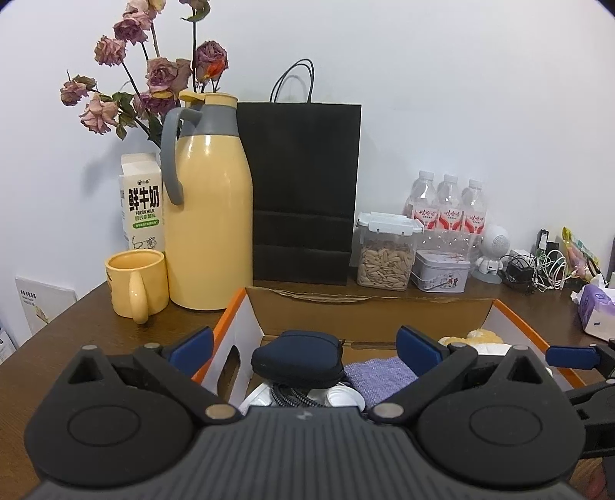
From the camera's point of view, is pixel 347,44 or pixel 146,291 farther away? Format: JSON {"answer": "pixel 347,44"}
how far pixel 448,332 from pixel 190,405
Measure in cm. A rough figure will do. Format: JSON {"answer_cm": 35}
Identify whichever of pixel 448,332 and pixel 286,277 lies farther from the camera. Format: JSON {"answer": "pixel 286,277"}
Could you tell me how far apart pixel 286,277 and pixel 347,44 really are? Measure in cm. A rough figure will do. Format: JSON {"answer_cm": 52}
Could you estimate how far pixel 394,23 is from the camera? Measure in cm. A rough figure will do. Format: JSON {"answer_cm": 47}
Which one is closer up, pixel 190,405 or pixel 118,327? Format: JSON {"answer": "pixel 190,405"}
What's the distance between pixel 394,23 and pixel 146,291? Measure in cm. A rough figure will do. Format: JSON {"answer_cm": 73}
